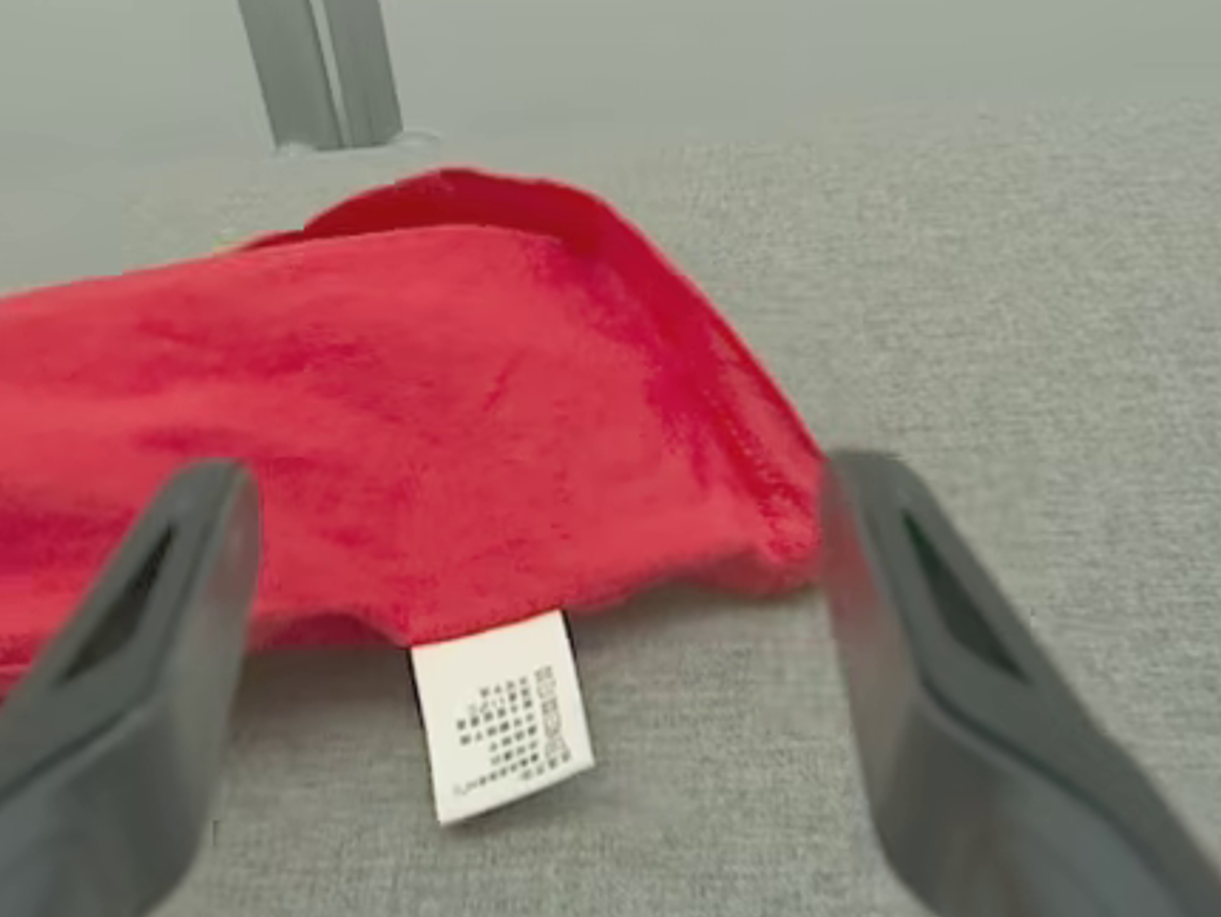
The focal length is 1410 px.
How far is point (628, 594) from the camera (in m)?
0.257
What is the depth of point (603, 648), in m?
0.248
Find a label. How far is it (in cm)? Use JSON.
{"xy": [504, 705], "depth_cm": 22.7}
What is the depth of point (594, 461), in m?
0.255
